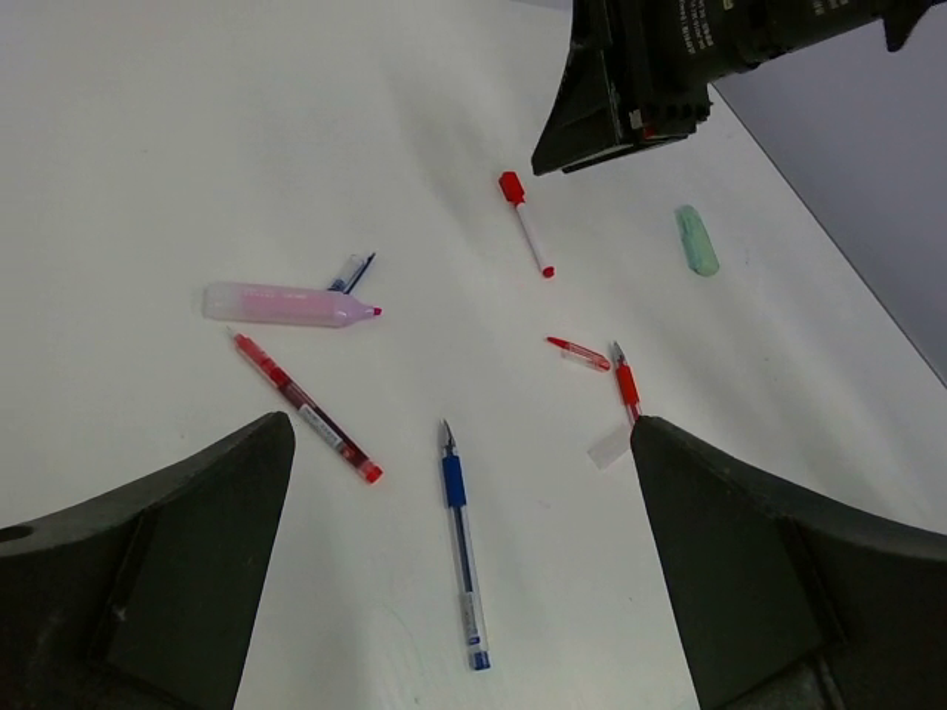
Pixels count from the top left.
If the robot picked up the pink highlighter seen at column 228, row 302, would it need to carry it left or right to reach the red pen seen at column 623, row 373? Right
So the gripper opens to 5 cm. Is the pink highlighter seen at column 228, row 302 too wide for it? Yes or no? No
